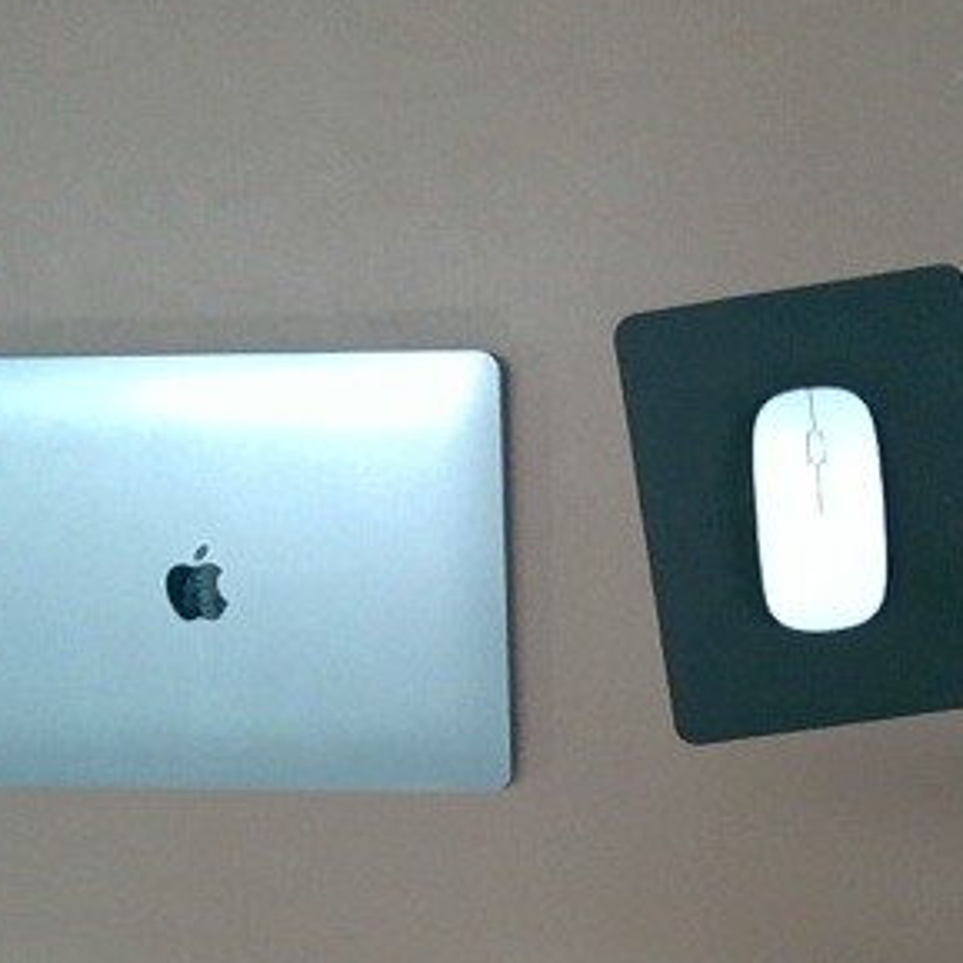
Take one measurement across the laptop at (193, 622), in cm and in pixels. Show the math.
True size ≈ 21.0 cm
Edge pixels: (189, 358), (197, 787)
Size in the image = √((197 - 189)² + (787 - 358)²) = 429 px
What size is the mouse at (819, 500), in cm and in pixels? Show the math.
True size ≈ 11.2 cm
Edge pixels: (819, 388), (819, 631)
Size in the image = 631 - 388 = 243 px
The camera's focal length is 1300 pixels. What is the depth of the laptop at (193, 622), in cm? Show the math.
Distance = focal length · true size / size in the image = 1300 · 21.0 / 429 = 63.6 cm
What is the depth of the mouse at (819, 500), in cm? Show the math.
Distance = focal length · true size / size in the image = 1300 · 11.2 / 243 = 59.9 cm
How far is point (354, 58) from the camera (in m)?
0.591
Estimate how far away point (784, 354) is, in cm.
60.3
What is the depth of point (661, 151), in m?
0.592
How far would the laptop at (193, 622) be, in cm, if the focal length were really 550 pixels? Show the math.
Distance = focal length · true size / size in the image = 550 · 21.0 / 429 = 26.9 cm
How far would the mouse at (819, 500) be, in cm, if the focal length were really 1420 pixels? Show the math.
Distance = focal length · true size / size in the image = 1420 · 11.2 / 243 = 65.4 cm
